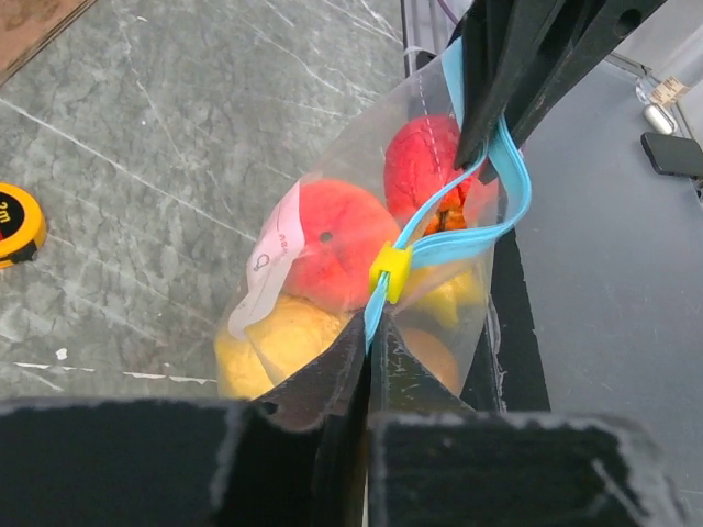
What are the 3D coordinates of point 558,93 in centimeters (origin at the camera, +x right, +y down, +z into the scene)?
(8.4, -6.8, 18.4)

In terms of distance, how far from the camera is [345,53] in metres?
0.550

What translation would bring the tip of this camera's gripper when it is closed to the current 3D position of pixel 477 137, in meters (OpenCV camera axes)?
(0.045, -0.070, 0.044)

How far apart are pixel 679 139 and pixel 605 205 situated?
0.278m

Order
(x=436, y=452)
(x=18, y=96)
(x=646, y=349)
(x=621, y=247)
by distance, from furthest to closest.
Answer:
(x=621, y=247)
(x=646, y=349)
(x=18, y=96)
(x=436, y=452)

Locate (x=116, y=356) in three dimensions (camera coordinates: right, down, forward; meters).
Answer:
(-0.151, 0.060, 0.319)

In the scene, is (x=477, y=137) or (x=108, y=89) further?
(x=108, y=89)

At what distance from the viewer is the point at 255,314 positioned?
24.4cm

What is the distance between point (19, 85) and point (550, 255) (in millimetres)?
507

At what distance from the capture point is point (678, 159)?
0.700 meters

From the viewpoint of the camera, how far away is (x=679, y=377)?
1.600 ft

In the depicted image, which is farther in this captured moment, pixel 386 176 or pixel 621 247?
pixel 621 247

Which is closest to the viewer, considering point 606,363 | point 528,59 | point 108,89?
point 528,59

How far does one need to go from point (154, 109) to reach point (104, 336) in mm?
206

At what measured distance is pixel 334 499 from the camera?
2.38 inches

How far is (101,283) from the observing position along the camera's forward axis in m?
0.338

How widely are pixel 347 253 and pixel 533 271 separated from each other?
0.978 ft

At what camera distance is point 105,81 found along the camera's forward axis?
16.46 inches

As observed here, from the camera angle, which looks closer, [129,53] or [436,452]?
[436,452]

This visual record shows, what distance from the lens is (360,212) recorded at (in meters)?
0.259

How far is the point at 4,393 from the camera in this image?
0.291 metres

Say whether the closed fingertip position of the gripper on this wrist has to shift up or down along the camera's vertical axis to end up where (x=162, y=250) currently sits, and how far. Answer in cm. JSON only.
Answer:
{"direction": "up", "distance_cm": 2.8}

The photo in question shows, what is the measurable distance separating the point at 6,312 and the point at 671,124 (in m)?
0.897

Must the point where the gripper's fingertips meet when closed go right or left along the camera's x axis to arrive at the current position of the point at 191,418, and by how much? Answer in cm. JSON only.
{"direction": "left", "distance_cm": 1.9}

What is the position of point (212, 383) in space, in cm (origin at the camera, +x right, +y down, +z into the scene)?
(-9.3, 8.2, 33.0)

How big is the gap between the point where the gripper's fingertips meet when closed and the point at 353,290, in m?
0.106

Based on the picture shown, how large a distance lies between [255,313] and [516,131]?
151 mm
